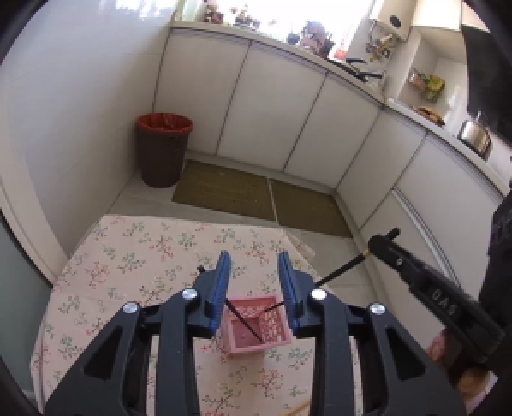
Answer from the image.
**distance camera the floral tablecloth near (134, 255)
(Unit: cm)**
32.6 cm

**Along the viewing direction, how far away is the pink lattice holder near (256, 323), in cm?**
29.2 cm

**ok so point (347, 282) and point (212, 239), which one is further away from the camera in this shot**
point (347, 282)

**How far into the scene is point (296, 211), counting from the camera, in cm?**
107.5 cm

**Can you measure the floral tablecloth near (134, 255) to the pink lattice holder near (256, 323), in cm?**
26.0 cm

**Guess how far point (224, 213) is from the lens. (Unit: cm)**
88.0 cm

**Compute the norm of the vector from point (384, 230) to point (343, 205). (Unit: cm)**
43.2 cm

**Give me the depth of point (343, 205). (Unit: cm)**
121.0 cm

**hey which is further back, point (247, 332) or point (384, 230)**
point (384, 230)

